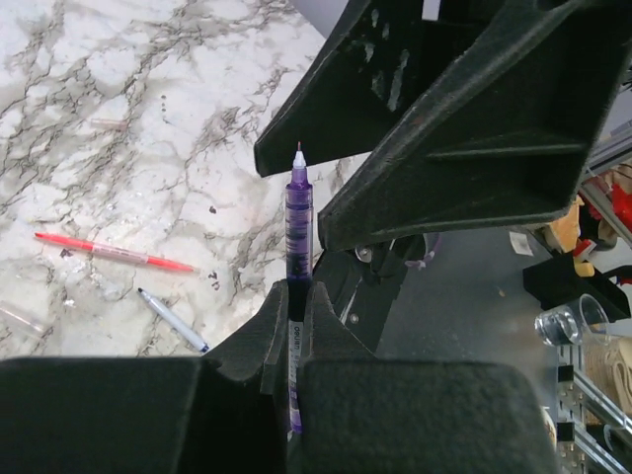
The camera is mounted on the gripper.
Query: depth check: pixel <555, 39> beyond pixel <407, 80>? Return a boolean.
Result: false
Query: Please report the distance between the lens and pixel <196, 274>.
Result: 0.404 metres
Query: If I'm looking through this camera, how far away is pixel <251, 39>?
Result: 0.599 metres
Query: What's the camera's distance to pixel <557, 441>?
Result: 0.624 metres
